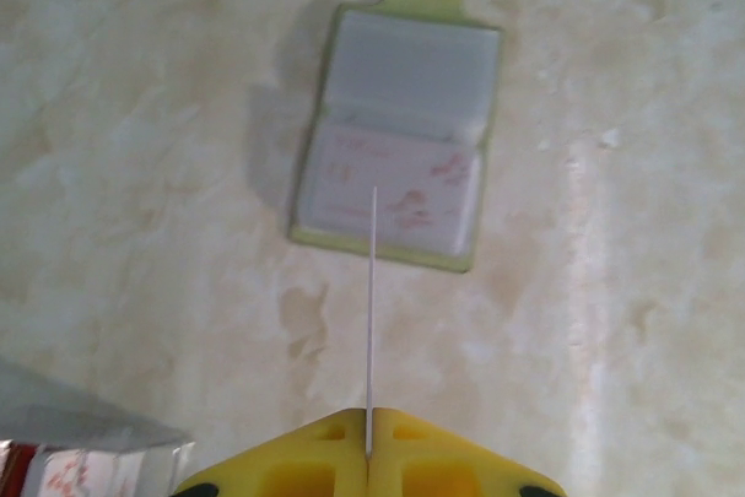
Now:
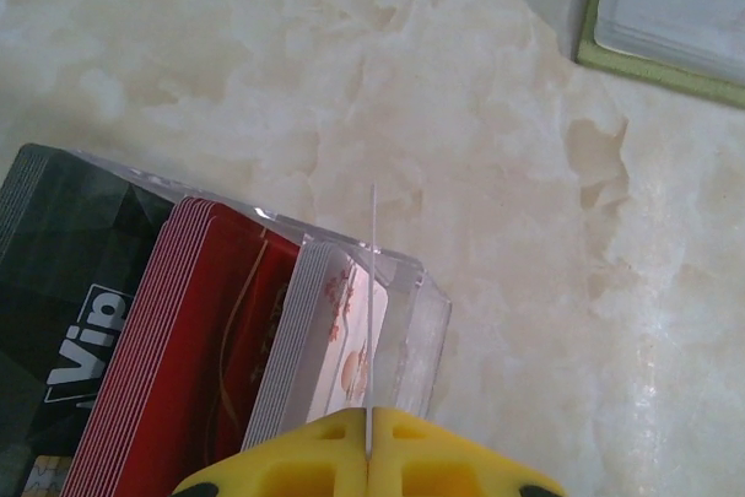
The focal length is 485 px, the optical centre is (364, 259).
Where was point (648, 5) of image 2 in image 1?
[337, 195]
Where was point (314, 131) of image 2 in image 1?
[96, 319]
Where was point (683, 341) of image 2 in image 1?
hidden
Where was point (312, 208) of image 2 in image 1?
[95, 379]
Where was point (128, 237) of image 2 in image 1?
out of view
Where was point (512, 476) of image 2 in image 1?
on the gripper
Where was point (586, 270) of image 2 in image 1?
[291, 406]
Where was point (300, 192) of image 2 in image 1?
[86, 368]
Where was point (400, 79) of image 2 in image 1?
[158, 270]
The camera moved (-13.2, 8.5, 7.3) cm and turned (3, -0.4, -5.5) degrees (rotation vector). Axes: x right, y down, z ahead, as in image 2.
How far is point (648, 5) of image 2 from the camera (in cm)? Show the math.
Match in image 1: (337, 195)
Lens distortion: small
Without the rotation = (337, 195) rotated by (-3, 0.4, 5.5) degrees = (346, 219)
Shift in x = 346 − 648 = -302 px
Pixels from centre = 346 − 364 = -18 px
Depth = (focal length × move right − pixels from centre × move ahead) ÷ shift = (485 × (-13.2) − (-18) × 7.3) ÷ (-302) = (-6402 − (-131.4)) ÷ (-302) = -6270.6 ÷ (-302) = 20.8 cm
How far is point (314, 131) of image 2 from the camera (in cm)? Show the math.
Match in image 1: (96, 319)
Lens distortion: small
Without the rotation = (96, 319) rotated by (-3, 0.4, 5.5) degrees = (93, 319)
Shift in x = 93 − 314 = -221 px
Pixels from centre = 93 − 364 = -271 px
Depth = (focal length × move right − pixels from centre × move ahead) ÷ shift = (485 × (-13.2) − (-271) × 7.3) ÷ (-221) = (-6402 − (-1978.3)) ÷ (-221) = -4423.7 ÷ (-221) = 20.0 cm
